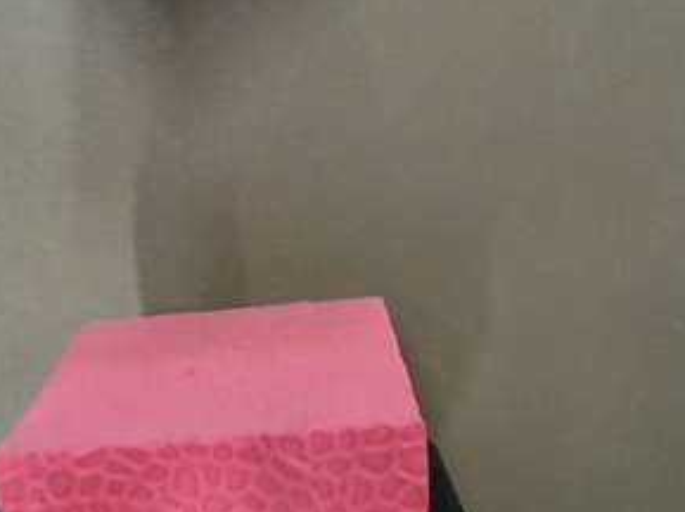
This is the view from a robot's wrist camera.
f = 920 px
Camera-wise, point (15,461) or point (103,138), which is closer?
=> point (15,461)
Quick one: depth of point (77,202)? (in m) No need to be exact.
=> 0.20
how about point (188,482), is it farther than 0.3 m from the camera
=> No.
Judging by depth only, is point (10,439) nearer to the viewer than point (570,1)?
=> Yes.
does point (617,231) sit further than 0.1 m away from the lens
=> Yes.
